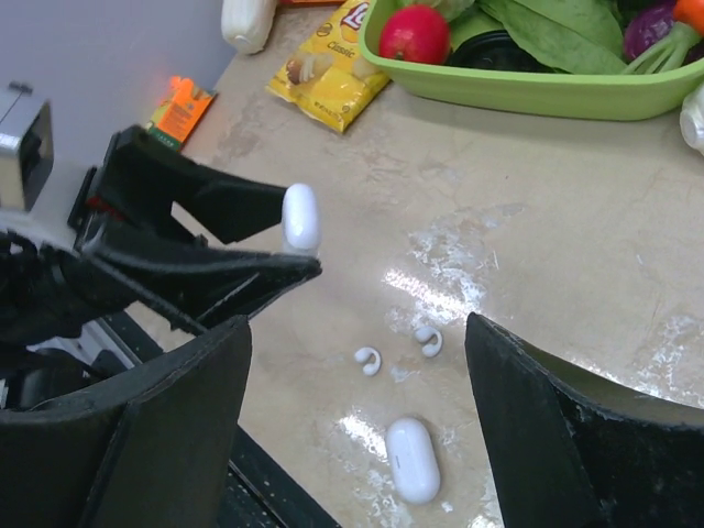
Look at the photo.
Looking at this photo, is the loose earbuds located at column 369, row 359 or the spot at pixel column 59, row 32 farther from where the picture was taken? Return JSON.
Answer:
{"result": "spot at pixel column 59, row 32"}
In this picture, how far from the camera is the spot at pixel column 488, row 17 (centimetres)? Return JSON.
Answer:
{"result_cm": 49.2}
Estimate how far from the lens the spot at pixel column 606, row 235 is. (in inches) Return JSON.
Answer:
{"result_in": 14.4}
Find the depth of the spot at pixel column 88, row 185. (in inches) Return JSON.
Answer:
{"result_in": 9.4}
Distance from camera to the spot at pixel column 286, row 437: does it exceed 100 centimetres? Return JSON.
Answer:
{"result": false}
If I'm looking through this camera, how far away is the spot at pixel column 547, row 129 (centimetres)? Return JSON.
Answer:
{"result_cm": 42.4}
